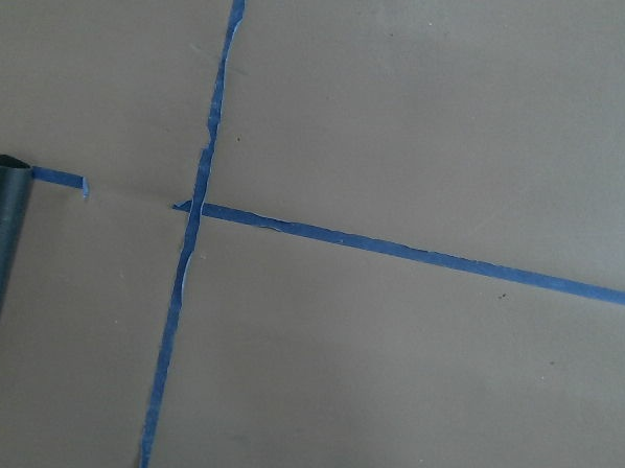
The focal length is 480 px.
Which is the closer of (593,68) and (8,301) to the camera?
(593,68)

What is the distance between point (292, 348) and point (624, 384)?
256 millimetres

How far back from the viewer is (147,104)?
36.7 centimetres

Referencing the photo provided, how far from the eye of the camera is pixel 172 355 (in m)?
0.378

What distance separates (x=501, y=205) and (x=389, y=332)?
0.128 meters

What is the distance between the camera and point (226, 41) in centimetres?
36.1

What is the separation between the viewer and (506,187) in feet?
1.177

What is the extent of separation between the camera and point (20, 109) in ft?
1.218

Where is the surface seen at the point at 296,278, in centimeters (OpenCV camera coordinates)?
(-1.2, 3.4, 37.0)

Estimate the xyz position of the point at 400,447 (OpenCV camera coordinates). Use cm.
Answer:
(6.9, 16.6, 37.5)

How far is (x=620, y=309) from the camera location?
1.185 ft

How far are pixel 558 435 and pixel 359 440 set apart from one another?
0.154 meters

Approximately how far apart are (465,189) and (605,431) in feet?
0.711

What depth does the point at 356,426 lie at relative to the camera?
37.5 cm

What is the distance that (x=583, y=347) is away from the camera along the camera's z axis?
36.4 cm

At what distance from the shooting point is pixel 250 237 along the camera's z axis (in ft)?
1.213

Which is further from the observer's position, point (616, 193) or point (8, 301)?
point (8, 301)

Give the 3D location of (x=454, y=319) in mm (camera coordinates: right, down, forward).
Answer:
(108, 65, 367)

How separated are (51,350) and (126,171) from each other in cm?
15.3

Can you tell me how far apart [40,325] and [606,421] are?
1.461 ft
